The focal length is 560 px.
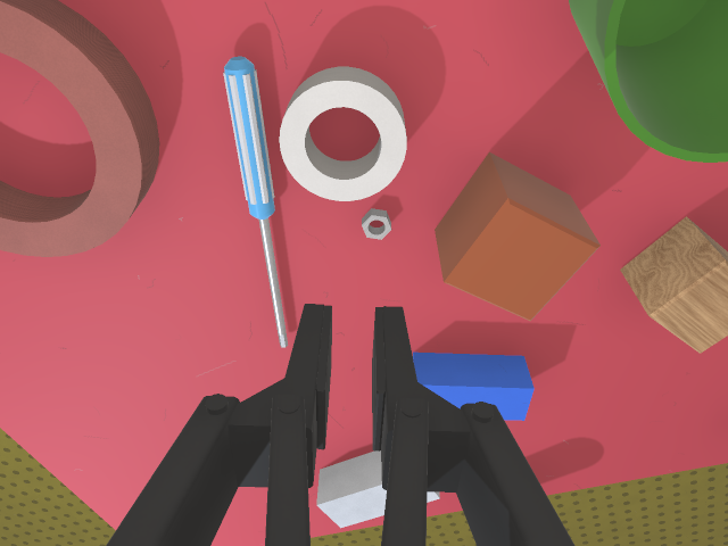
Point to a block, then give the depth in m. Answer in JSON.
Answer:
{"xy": [512, 239], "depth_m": 0.226}

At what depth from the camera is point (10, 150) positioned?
0.256 metres

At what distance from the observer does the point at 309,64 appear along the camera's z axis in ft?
0.760

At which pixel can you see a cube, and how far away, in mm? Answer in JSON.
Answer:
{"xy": [684, 284], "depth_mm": 251}

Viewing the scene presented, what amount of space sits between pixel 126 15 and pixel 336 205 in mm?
117

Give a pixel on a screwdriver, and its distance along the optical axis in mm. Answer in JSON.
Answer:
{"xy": [254, 164], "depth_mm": 245}

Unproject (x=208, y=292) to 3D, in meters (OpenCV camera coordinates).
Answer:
(-0.084, 0.011, 0.303)

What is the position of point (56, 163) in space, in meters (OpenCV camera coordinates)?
(-0.143, -0.051, 0.259)

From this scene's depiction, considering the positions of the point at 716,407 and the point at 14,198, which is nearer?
the point at 14,198

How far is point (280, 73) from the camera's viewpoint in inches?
9.21

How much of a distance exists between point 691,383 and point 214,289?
0.946ft

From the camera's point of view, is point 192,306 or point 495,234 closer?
point 495,234

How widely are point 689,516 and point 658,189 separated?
160.9 centimetres

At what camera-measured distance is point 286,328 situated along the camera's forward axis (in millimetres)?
317

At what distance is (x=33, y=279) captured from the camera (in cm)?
29.9

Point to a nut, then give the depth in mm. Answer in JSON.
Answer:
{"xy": [380, 230], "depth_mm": 274}

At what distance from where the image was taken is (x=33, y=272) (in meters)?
0.297

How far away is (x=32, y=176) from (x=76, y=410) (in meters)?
0.168

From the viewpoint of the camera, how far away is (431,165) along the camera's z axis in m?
0.257

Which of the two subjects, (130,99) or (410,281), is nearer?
(130,99)

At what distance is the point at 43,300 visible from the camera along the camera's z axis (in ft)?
1.010
